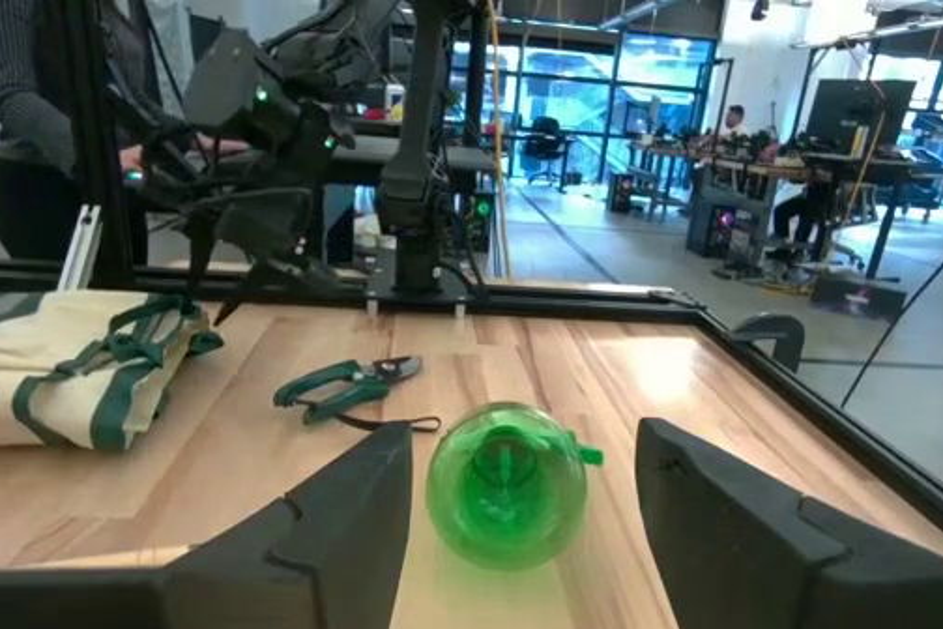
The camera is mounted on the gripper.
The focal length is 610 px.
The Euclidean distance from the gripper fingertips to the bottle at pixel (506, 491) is 10.0 in.
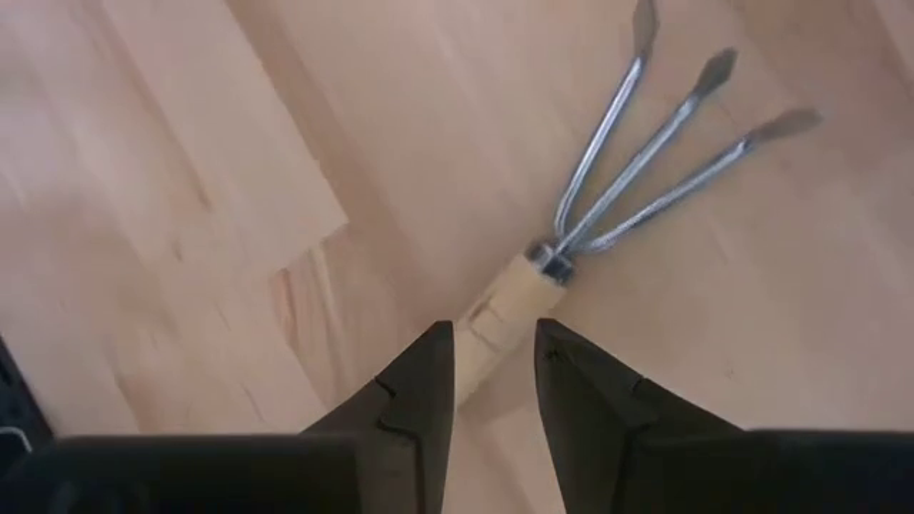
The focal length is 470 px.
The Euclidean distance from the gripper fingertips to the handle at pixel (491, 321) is 0.6 in.
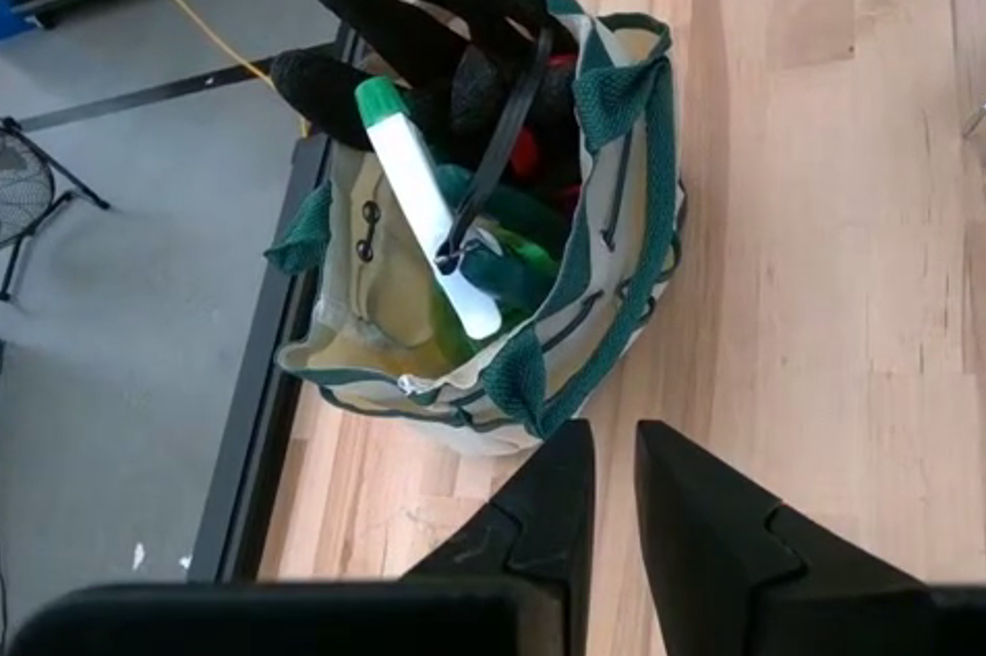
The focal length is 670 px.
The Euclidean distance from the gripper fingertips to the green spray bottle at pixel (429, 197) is 5.4 in.
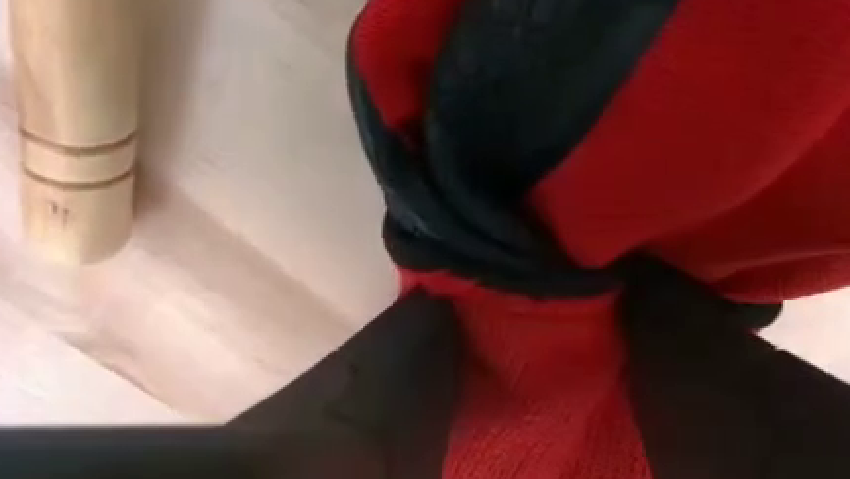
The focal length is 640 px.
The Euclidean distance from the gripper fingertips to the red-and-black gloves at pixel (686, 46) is 2.0 in.
